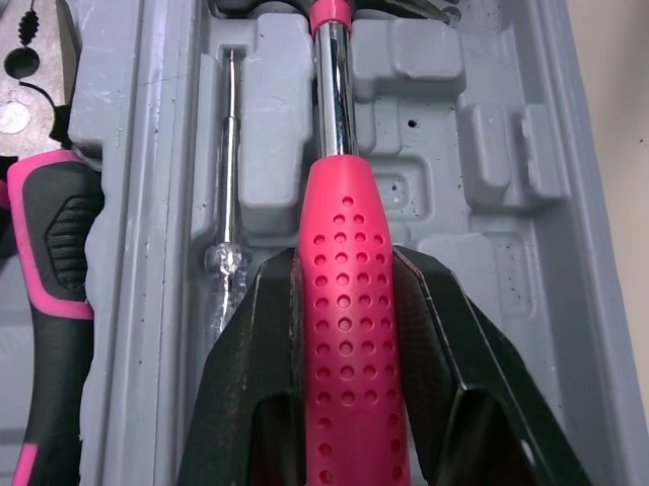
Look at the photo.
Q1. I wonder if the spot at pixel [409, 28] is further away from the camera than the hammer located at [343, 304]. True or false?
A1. True

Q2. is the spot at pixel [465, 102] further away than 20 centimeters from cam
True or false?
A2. False

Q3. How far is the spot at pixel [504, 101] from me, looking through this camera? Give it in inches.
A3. 4.9 inches

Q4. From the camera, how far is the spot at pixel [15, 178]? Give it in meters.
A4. 0.096 meters

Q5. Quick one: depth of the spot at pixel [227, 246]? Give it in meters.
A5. 0.101 meters

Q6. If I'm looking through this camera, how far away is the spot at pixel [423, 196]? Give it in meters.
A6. 0.122 meters

